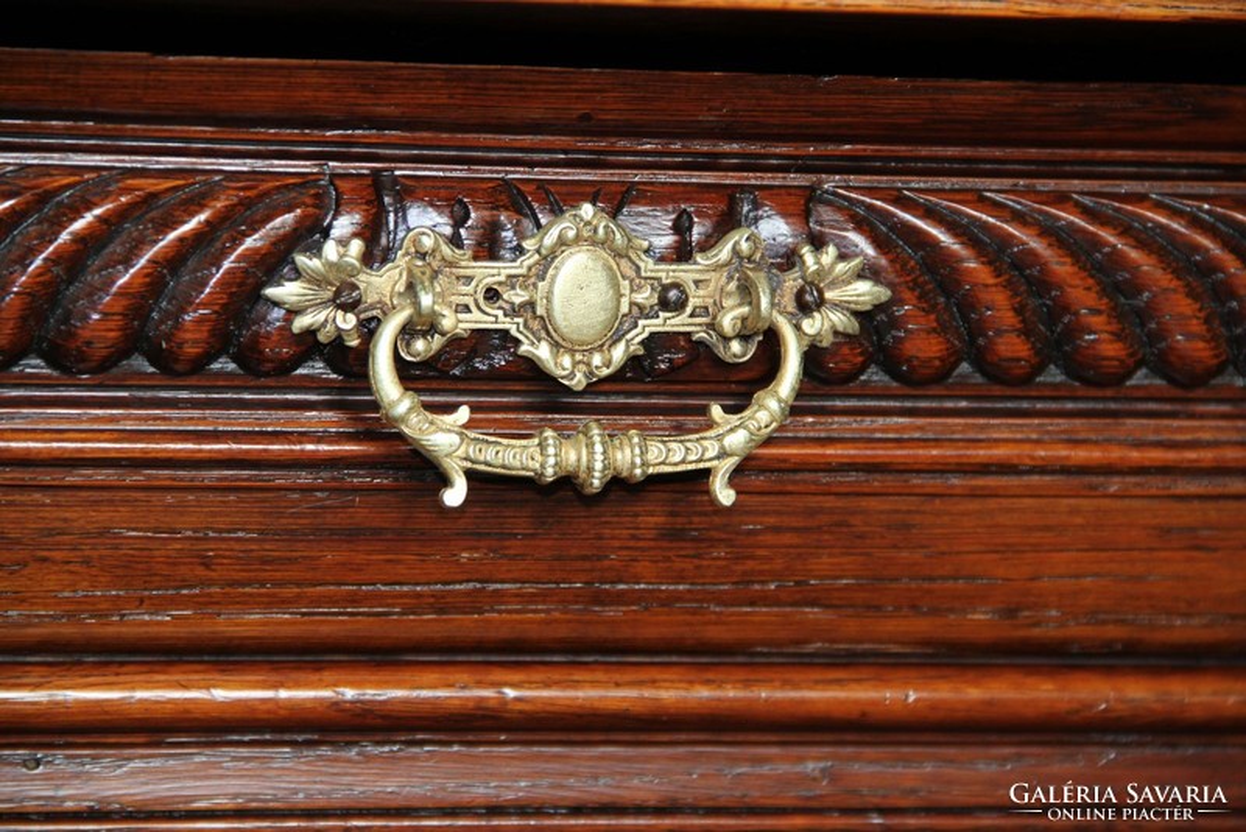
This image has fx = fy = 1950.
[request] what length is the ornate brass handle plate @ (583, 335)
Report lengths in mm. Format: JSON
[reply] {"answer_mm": 122}
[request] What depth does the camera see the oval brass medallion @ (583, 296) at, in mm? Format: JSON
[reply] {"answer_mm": 423}
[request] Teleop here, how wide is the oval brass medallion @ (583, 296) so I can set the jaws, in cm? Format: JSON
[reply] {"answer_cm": 1.7}
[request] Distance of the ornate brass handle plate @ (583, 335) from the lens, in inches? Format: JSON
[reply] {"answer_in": 16.7}
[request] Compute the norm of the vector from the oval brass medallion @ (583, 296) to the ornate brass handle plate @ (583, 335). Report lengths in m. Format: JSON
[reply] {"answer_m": 0.009}
